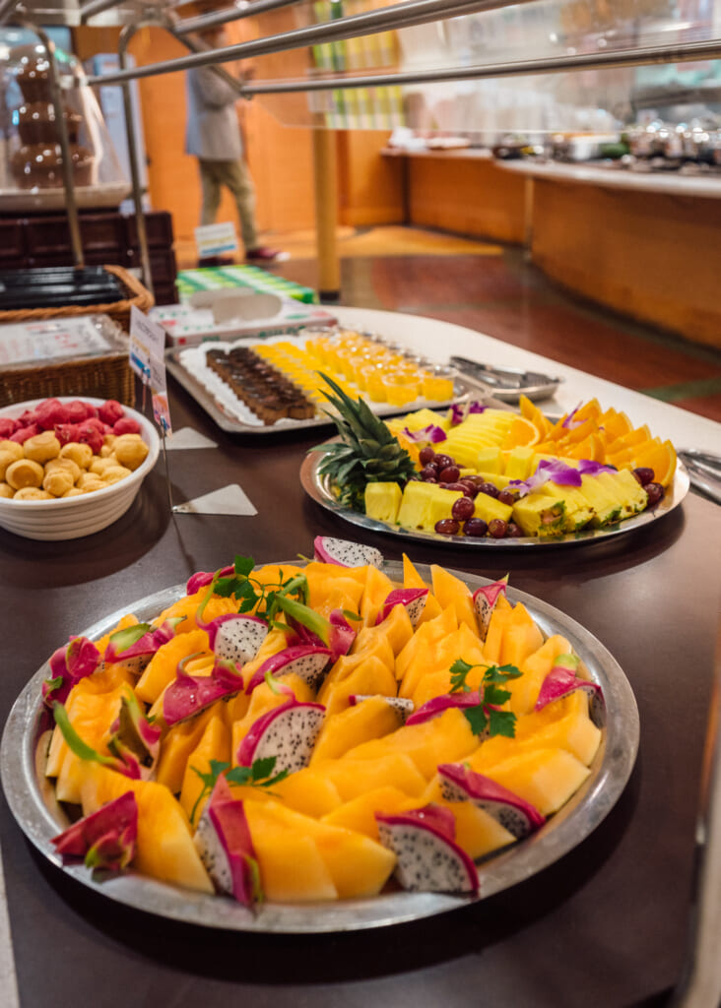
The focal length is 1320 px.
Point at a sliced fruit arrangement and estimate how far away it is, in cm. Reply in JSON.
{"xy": [318, 731], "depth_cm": 91.0}
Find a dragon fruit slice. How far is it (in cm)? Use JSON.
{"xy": [228, 846], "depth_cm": 81.6}
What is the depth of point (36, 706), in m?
0.983
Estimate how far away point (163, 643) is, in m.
0.996
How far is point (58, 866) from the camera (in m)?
0.856
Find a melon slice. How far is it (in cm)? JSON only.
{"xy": [333, 846], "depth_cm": 82.2}
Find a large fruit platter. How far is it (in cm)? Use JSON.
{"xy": [494, 473], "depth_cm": 138.4}
